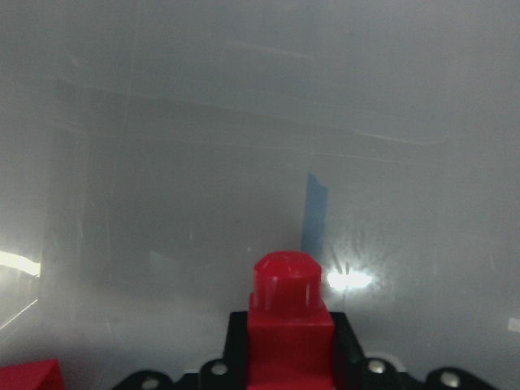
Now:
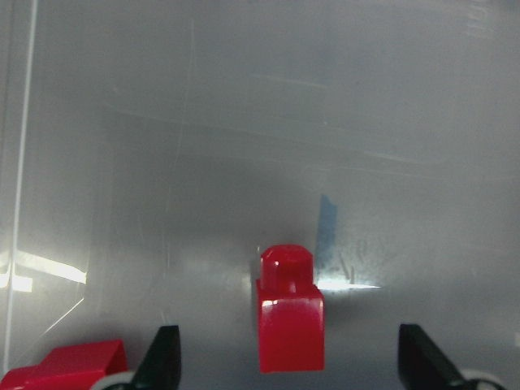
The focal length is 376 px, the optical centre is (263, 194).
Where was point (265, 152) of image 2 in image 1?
[237, 121]
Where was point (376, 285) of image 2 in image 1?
[376, 285]
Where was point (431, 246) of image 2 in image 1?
[441, 236]
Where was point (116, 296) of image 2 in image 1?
[50, 304]
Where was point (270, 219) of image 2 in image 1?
[244, 205]
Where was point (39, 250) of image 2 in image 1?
out of view
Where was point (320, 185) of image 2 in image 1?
[307, 162]
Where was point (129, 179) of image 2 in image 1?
[63, 155]
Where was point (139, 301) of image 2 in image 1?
[80, 311]
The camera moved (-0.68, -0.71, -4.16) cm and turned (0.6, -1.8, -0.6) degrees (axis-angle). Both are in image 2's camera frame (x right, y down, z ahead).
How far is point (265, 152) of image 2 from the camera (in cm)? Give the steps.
Match in image 1: (237, 121)
Lens distortion: small
Corrected for the turn = (237, 121) rotated by (-0.6, 1.8, 0.6) degrees = (250, 125)
Parallax in y = 125 - 152 = -27 px
Pixels from centre = 125 - 194 = -69 px
Depth = (focal length × move down - pixels from centre × move ahead) / parallax = (376 × (-0.71) - (-69) × (-4.16)) / (-27) = (-266.96 - 287.04) / (-27) = -554 / (-27) = 20.5 cm
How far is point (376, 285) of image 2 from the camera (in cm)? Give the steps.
Match in image 1: (376, 285)
Lens distortion: small
Corrected for the turn = (376, 285) rotated by (-0.6, 1.8, 0.6) degrees = (388, 291)
Parallax in x = 388 - 376 = 12 px
Pixels from centre = 388 - 263 = 125 px
Depth = (focal length × move right - pixels from centre × move ahead) / parallax = (376 × (-0.68) - 125 × (-4.16)) / 12 = (-255.68 - (-520)) / 12 = 264.32 / 12 = 22.0 cm
